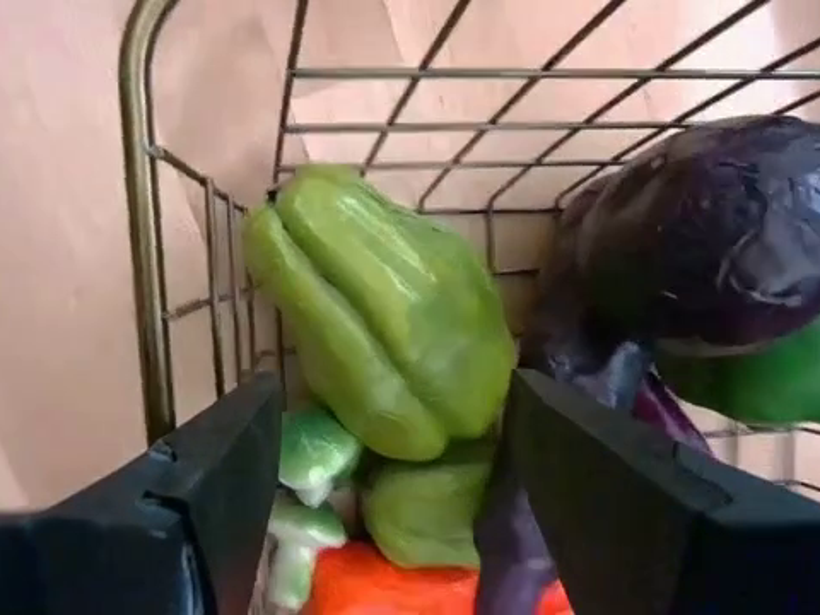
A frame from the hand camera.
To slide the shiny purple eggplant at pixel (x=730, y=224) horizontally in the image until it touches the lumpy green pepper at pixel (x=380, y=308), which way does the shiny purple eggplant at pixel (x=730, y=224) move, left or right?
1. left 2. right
1
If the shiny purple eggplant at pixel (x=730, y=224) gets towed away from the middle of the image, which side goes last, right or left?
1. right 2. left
2
